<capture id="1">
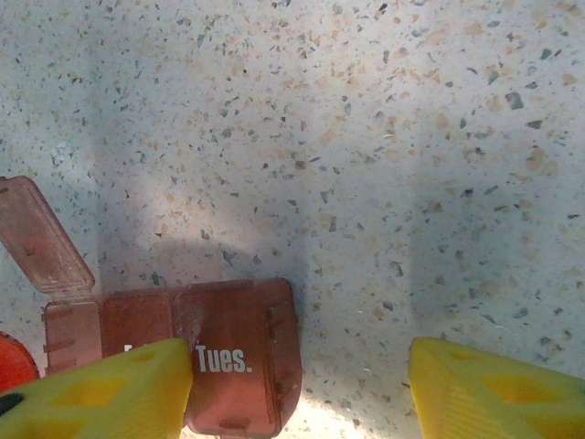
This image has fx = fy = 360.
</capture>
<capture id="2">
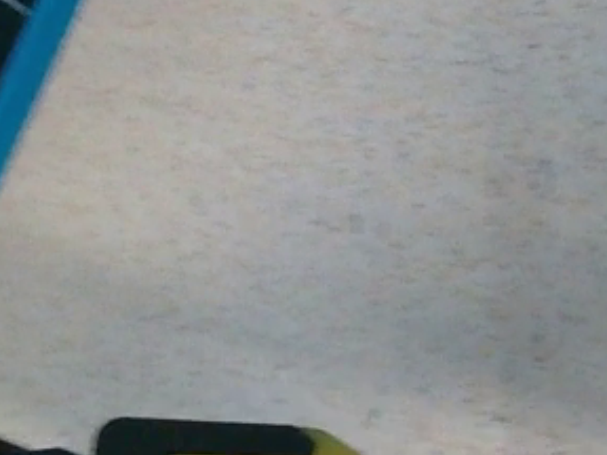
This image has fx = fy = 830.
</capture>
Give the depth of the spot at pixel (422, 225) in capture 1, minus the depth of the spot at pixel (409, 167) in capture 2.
-33.5 cm
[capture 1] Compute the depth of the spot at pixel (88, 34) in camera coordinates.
14.6 cm
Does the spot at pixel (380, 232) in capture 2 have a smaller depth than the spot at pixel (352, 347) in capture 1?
no
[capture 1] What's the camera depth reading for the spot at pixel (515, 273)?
8.8 cm
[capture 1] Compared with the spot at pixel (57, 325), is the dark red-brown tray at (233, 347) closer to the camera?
yes
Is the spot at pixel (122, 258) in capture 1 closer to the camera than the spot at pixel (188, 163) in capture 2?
yes
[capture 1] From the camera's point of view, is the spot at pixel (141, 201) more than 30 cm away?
no
